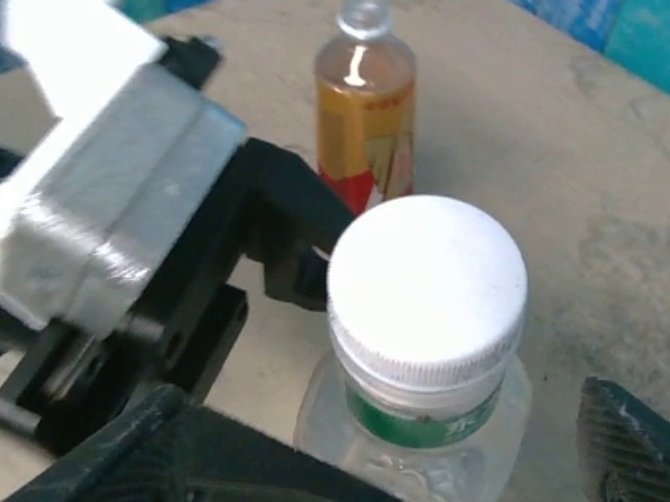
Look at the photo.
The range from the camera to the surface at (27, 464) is 38 cm.
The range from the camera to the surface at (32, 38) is 12 cm.
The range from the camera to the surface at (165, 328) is 16 cm.
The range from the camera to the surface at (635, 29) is 59 cm.
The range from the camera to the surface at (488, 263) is 12 cm.
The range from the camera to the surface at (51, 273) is 11 cm.
